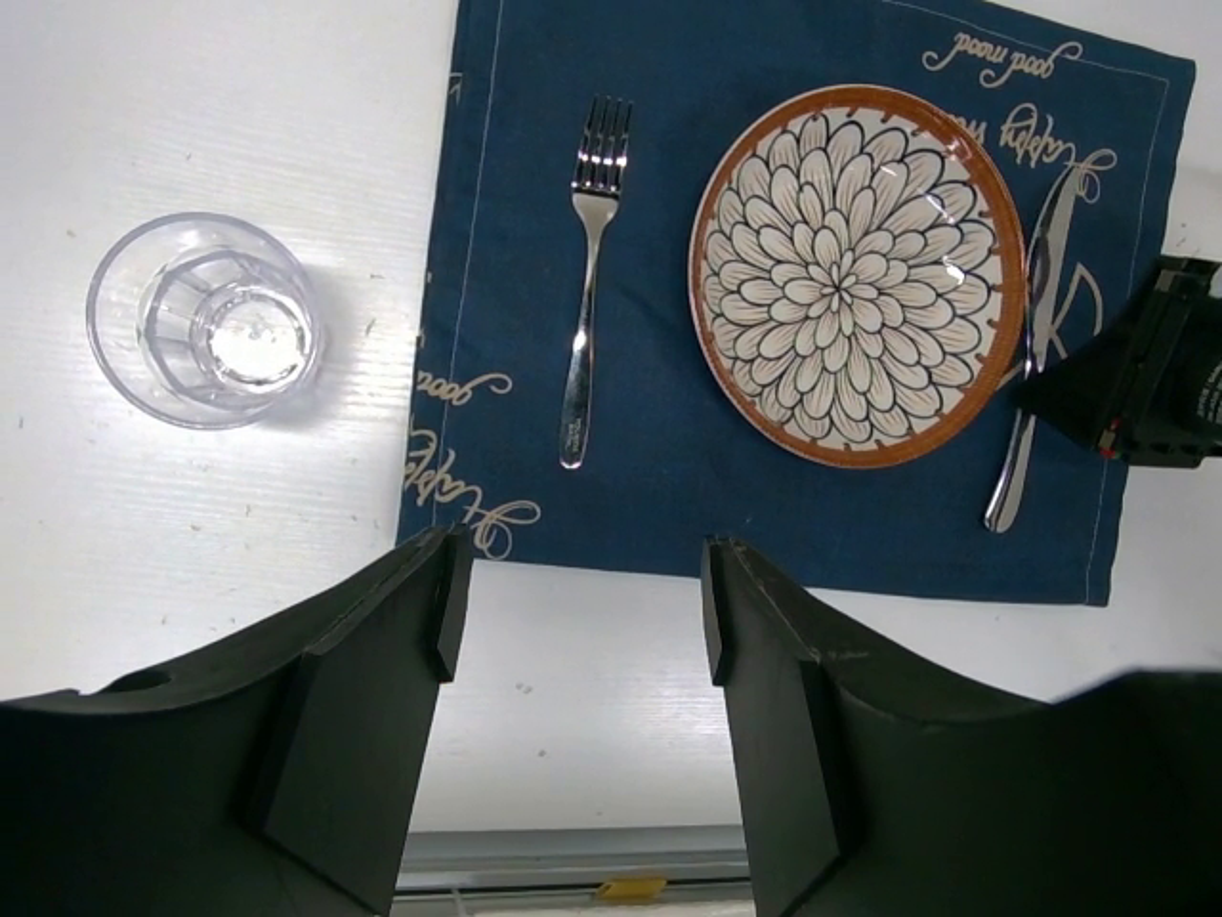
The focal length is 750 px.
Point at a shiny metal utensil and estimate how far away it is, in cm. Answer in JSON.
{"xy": [1045, 258], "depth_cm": 47.3}
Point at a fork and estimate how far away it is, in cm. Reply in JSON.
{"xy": [604, 138], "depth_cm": 40.2}
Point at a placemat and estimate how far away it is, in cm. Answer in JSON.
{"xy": [676, 472], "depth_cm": 42.8}
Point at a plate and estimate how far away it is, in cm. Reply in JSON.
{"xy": [860, 287], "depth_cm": 43.9}
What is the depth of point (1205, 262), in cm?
34.6
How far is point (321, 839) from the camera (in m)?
0.085
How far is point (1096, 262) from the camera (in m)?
0.484
